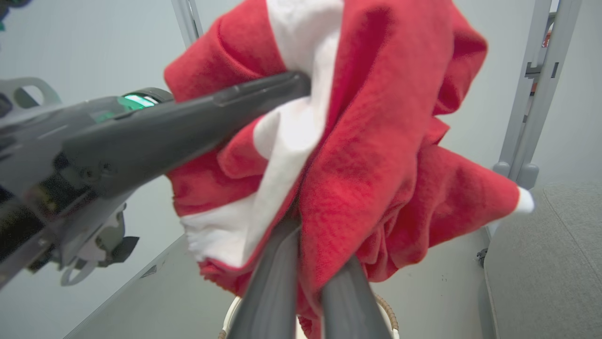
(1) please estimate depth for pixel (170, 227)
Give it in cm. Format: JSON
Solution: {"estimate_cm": 72.1}
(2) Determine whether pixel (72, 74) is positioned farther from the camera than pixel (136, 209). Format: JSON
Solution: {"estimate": false}
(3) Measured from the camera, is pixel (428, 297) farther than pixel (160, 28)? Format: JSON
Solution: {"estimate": false}
